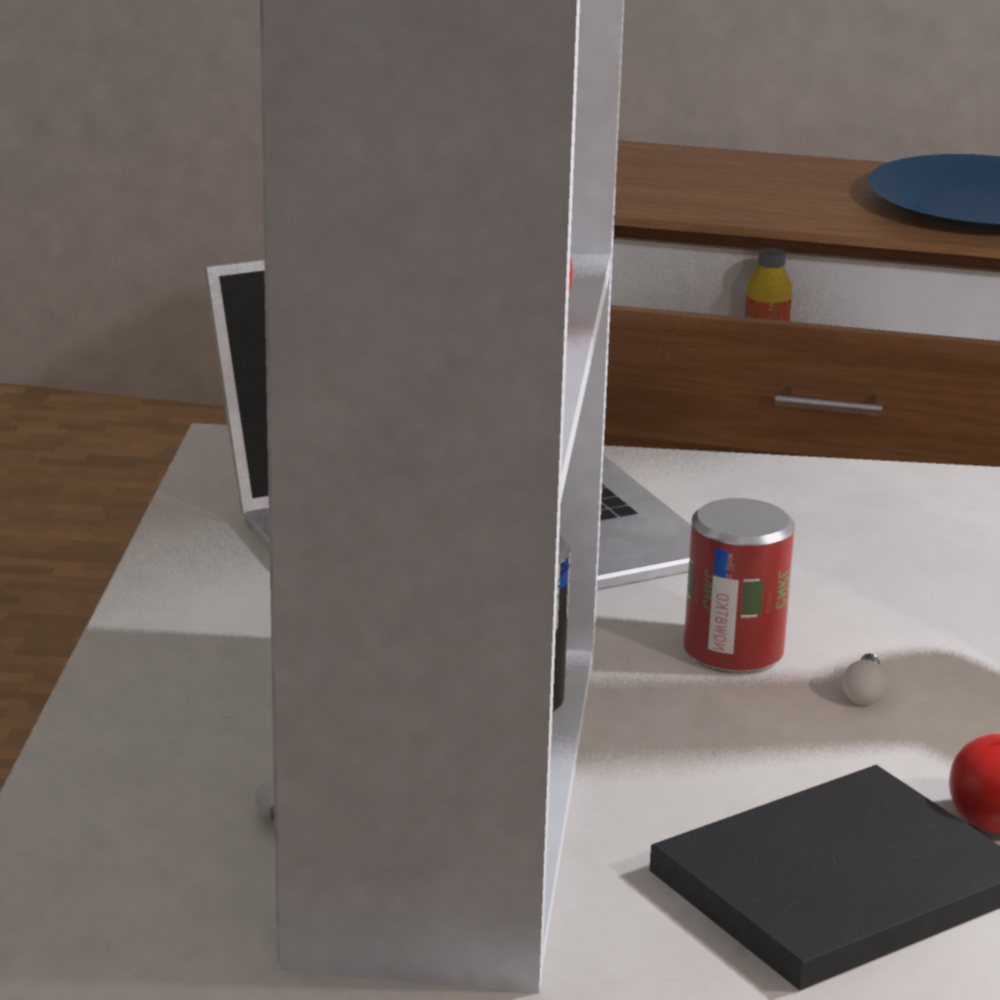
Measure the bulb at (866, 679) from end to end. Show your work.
Physical span: about 3.1 cm
Opposite edges: (844, 691), (883, 671)
Span in pixels = sqrt((883 - 844)^2 + (691 - 671)^2) = 44 px
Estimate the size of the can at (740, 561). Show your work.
Physical span: about 12.7 cm
Opposite edges: (733, 673), (744, 498)
Span in pixels = sqrt((744 - 733)^2 + (673 - 498)^2) = 175 px
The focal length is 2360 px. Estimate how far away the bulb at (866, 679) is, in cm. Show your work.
Depth = focal length * physical span / span in pixels = 2360 * 3.1 / 44 = 166.3 cm
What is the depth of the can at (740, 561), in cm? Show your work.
Depth = focal length * physical span / span in pixels = 2360 * 12.7 / 175 = 171.3 cm
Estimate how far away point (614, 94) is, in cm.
153.1
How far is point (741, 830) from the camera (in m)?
1.479
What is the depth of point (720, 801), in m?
1.549
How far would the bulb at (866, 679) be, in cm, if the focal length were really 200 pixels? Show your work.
Depth = focal length * physical span / span in pixels = 200 * 3.1 / 44 = 14.1 cm
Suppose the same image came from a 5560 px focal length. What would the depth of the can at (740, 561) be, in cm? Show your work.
Depth = focal length * physical span / span in pixels = 5560 * 12.7 / 175 = 403.5 cm
